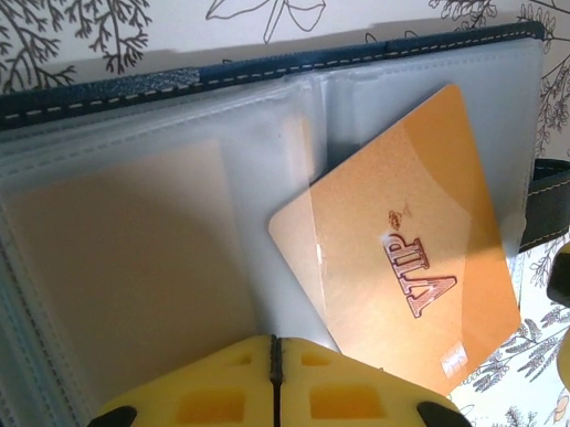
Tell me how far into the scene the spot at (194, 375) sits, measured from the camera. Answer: 7.3 cm.
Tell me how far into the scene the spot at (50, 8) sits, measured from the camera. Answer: 6.5 cm.
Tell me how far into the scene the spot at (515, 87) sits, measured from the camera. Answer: 11.0 cm.
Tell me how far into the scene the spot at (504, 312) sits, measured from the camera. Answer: 13.1 cm.
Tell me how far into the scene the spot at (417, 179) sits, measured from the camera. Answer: 9.7 cm.
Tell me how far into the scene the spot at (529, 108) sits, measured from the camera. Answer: 11.5 cm.
